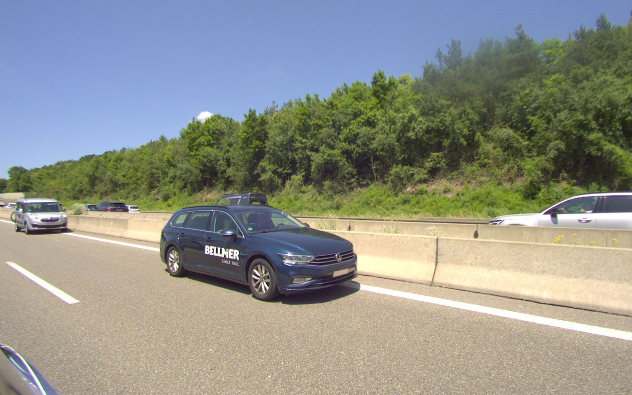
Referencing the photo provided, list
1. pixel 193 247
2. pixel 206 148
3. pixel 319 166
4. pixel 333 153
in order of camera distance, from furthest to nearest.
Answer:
pixel 206 148 > pixel 319 166 > pixel 333 153 > pixel 193 247

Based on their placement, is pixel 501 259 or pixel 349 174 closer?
pixel 501 259

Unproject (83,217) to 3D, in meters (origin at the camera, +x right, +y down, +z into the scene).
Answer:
(-15.24, 1.30, 23.13)

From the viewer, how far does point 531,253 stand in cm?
538

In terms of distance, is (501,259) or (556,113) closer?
(501,259)

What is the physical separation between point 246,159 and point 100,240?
40.0 m

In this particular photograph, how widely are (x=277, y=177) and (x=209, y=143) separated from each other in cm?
2199

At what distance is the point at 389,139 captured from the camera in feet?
127

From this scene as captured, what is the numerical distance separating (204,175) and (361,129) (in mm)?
35096

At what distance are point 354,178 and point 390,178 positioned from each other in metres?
7.39

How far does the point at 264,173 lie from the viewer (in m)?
53.9

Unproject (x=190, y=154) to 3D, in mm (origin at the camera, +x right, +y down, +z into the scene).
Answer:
(-24504, -8137, 69240)

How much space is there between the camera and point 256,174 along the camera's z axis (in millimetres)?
57569

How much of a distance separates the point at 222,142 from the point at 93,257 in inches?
2195

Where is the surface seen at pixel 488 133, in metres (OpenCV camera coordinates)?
(17.59, -6.36, 36.43)

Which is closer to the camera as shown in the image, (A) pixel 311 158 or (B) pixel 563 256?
(B) pixel 563 256

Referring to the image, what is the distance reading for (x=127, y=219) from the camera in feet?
61.8

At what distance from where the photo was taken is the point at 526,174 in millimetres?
32293

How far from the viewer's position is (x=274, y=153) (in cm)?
5268

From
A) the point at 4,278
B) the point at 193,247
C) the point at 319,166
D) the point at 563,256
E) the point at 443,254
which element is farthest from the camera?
the point at 319,166

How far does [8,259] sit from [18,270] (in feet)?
8.46

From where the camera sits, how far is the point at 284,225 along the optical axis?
7303mm

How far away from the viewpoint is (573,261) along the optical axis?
5020 mm
